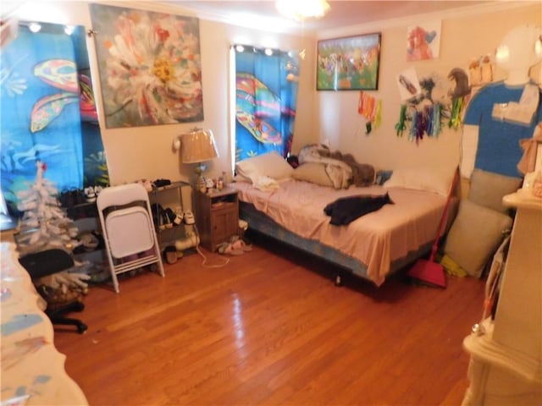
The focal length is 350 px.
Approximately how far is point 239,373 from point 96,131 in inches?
86.0

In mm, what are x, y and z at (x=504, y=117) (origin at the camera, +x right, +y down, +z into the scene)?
(1965, -724, 2955)

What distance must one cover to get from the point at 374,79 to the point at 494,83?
3.91 feet

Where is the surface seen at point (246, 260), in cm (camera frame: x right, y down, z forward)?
(-24, 56, 338)

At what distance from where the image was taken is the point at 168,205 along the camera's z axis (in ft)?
11.6

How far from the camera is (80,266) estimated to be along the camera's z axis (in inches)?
113

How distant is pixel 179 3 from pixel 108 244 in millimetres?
2159

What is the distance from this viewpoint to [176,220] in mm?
3367

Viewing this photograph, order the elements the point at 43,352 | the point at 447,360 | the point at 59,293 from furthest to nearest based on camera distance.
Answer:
the point at 59,293 > the point at 447,360 > the point at 43,352

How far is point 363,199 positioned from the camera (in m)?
2.99

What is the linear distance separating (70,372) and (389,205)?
8.40 feet

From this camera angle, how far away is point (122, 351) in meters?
2.18

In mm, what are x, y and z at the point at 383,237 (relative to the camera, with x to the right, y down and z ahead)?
(814, 249, 2547)

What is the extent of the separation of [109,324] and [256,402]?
1.23 metres

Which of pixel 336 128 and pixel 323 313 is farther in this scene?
pixel 336 128

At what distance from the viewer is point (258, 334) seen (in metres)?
2.34

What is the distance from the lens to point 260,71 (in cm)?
383

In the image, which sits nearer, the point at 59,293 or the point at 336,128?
the point at 59,293

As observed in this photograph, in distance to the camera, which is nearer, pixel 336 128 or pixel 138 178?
pixel 138 178

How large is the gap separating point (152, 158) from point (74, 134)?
712mm

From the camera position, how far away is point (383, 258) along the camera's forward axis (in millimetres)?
2562

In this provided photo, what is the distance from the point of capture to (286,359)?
2109 mm

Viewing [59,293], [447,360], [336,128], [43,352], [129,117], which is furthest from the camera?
[336,128]
